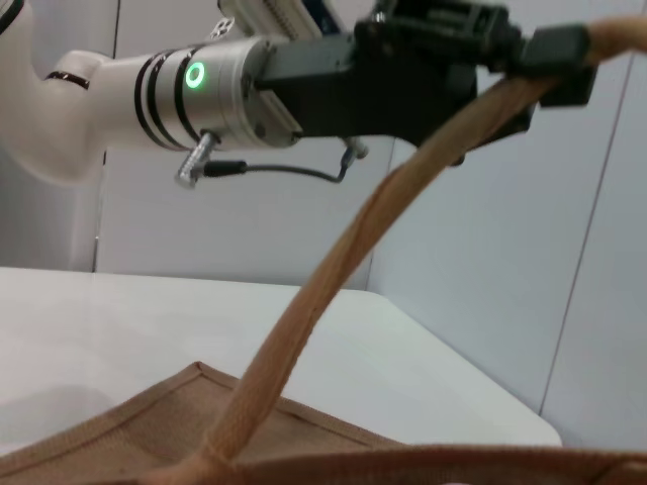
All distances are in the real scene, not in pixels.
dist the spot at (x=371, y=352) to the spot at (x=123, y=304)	26 cm.
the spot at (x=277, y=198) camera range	77 cm.
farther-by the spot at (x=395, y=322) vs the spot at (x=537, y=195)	14 cm.
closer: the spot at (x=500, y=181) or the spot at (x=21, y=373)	The spot at (x=21, y=373).
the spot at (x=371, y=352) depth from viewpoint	60 cm.
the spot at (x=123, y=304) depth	63 cm.
